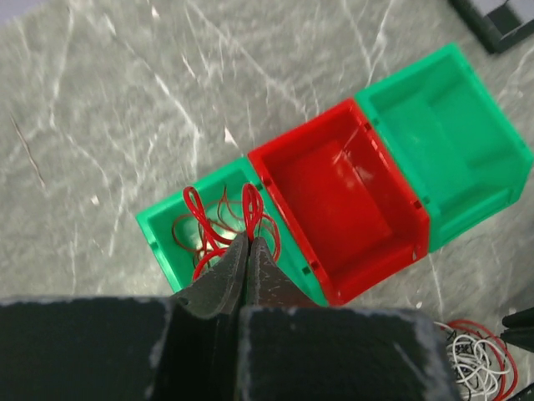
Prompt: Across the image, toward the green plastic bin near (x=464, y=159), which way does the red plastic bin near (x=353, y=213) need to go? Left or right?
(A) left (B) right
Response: (B) right

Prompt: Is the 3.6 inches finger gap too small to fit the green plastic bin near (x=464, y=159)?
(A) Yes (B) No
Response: (A) Yes

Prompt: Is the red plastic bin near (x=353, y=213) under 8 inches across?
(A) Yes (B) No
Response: (A) Yes

